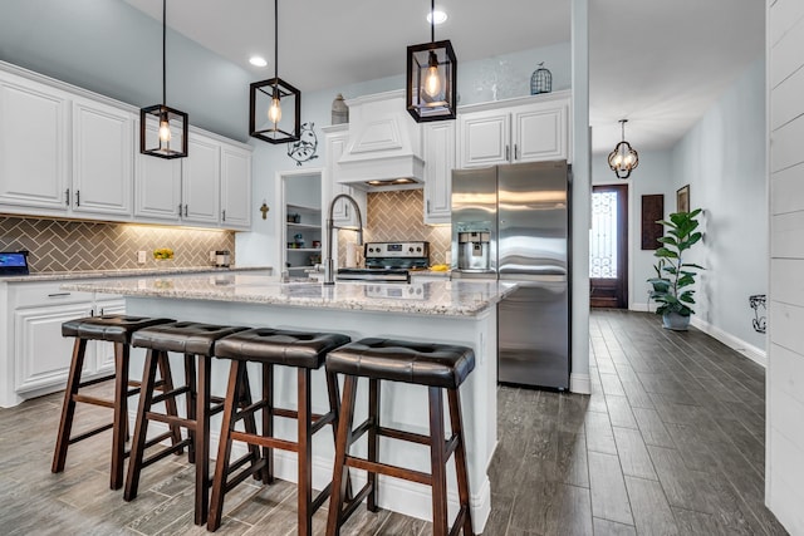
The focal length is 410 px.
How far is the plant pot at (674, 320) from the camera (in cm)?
587.1
